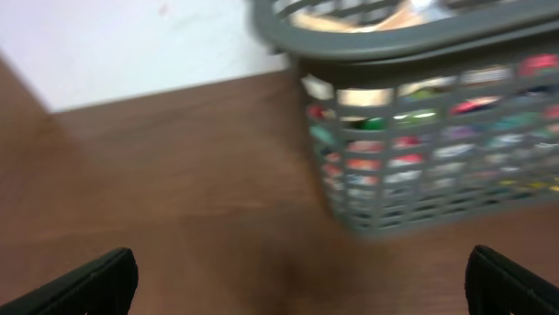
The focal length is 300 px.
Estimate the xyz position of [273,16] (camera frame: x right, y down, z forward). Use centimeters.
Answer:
(-0.3, -8.1, 17.1)

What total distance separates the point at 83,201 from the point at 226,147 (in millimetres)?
249

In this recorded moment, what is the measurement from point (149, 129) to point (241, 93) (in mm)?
201

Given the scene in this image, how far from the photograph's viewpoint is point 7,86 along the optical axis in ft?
1.979

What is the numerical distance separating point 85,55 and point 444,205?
699 millimetres

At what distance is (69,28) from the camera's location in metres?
0.570

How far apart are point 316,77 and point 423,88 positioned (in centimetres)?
6.3

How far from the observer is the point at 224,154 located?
0.508 m

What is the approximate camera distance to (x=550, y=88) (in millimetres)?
195

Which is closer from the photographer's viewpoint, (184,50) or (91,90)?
(184,50)

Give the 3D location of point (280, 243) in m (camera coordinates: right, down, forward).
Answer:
(0.001, 0.110, 0.379)

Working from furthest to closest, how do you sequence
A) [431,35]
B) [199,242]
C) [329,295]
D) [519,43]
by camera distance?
[199,242] > [329,295] > [519,43] > [431,35]

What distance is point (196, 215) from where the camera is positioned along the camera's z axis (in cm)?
43.0

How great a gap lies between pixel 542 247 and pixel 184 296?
40.9cm

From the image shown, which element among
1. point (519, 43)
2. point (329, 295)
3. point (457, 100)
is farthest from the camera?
point (329, 295)

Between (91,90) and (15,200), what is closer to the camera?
(15,200)

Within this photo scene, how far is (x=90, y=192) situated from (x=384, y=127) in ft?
1.634

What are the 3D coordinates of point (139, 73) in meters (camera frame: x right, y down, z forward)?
(-0.305, -0.185, 0.648)

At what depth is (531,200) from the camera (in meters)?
0.340

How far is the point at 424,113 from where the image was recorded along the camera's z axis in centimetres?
19.0

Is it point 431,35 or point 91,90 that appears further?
point 91,90

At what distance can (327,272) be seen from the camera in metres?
0.345

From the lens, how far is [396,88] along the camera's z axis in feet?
0.555
